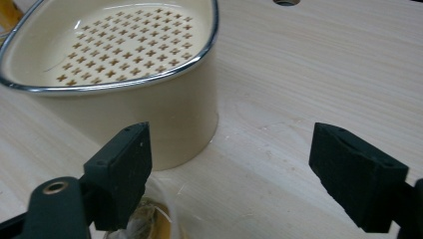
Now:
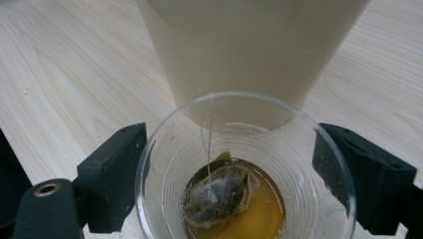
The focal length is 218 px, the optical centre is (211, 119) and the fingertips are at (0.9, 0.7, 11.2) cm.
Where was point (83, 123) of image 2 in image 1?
[27, 186]
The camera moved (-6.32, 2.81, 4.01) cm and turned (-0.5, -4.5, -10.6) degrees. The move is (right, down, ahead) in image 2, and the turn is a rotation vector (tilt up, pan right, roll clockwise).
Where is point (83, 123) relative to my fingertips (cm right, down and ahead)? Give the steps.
Same point in image 1: (27, 186)
Lens distortion: small
Corrected for the turn = (27, 186) rotated by (0.5, 4.5, 10.6) degrees = (47, 149)
Parallax in x = 47 − 83 = -36 px
Pixels from centre = 47 − 211 = -164 px
Depth = (focal length × move right − pixels from centre × move ahead) ÷ parallax = (218 × (-6.32) − (-164) × 4.01) ÷ (-36) = (-1377.76 − (-657.64)) ÷ (-36) = -720.12 ÷ (-36) = 20.0 cm
Right of the camera = (x − centre x) × depth ÷ focal length = (83 − 211) × 20.0 ÷ 218 = -11.7 cm
Down from the camera = (y − centre y) × depth ÷ focal length = (123 − 119) × 20.0 ÷ 218 = 0.4 cm
Offset = (right, down, depth) − fingertips = (-11.7, 0.4, 20.0) − (0.9, 0.7, 11.2) = (-12.6, -0.3, 8.8) cm
If I closed now, would that point be between the fingertips? no
